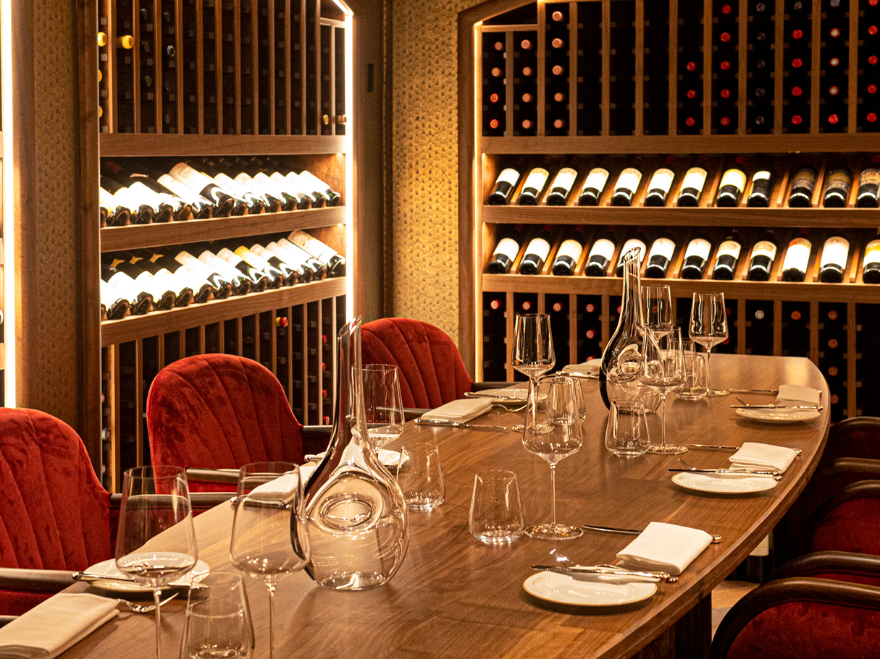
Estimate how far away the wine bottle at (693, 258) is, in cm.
564.1
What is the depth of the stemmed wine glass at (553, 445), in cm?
255.1
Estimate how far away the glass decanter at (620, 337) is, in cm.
337.3
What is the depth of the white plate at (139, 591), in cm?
211.1
